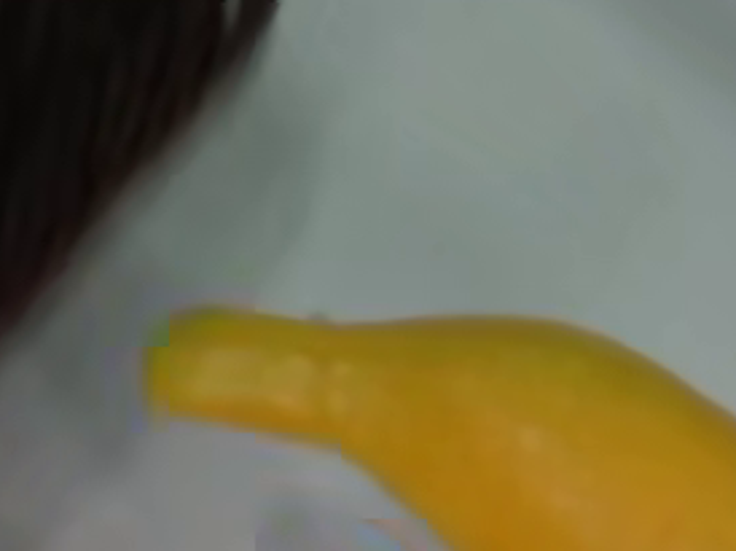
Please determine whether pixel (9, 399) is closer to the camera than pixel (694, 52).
yes
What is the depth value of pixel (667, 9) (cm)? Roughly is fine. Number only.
46
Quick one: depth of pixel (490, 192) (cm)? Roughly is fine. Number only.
43
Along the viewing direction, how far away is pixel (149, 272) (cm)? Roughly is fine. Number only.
39
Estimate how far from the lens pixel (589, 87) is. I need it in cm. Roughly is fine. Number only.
45
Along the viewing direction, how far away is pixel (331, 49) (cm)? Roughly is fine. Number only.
43
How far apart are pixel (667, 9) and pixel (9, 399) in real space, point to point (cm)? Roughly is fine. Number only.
22
